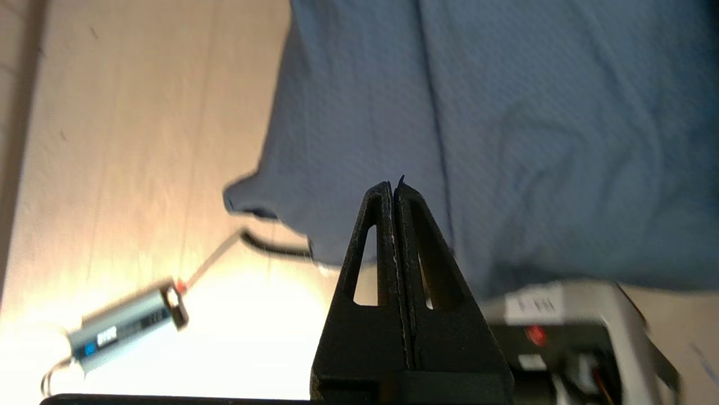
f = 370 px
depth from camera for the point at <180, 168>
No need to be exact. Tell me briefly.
86cm or so.
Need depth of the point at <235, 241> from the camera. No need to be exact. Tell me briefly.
Close to 86cm.
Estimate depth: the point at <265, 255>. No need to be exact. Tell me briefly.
Estimated at 86cm.
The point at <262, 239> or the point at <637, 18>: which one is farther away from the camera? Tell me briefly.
The point at <262, 239>.
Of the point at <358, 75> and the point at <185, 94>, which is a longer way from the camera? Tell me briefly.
The point at <185, 94> is the farther one.
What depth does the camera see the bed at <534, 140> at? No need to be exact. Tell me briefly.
The bed at <534, 140> sits about 29cm away.
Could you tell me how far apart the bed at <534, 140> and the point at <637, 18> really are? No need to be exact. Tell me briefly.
They're about 12cm apart.
